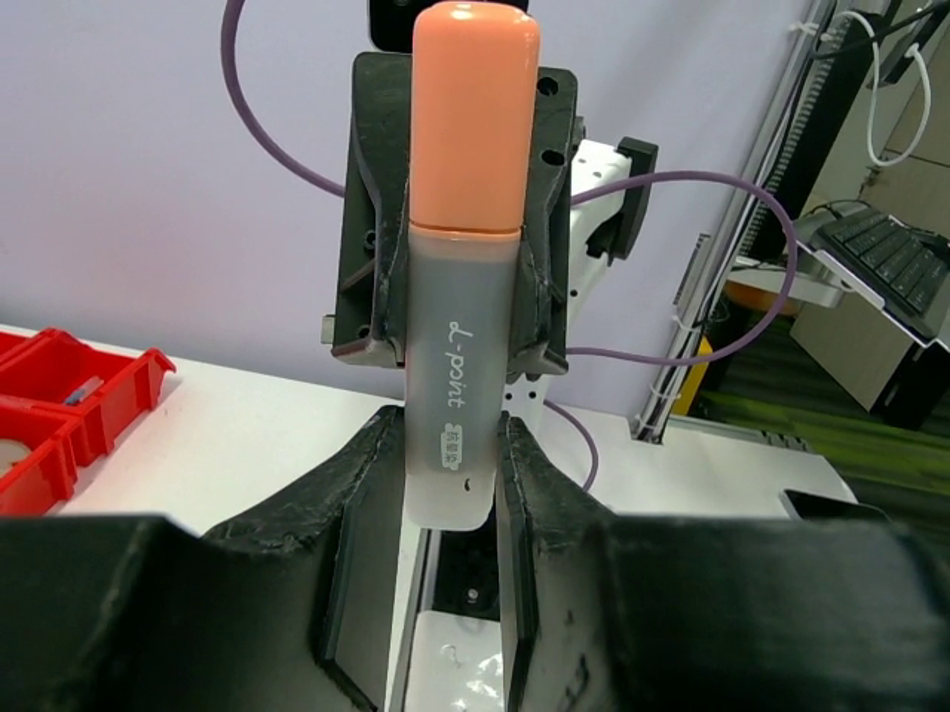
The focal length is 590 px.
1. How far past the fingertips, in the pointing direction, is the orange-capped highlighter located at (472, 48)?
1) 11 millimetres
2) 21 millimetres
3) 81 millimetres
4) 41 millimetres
2) 21 millimetres
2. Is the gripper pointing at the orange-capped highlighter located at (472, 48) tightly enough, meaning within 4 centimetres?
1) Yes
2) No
2) No
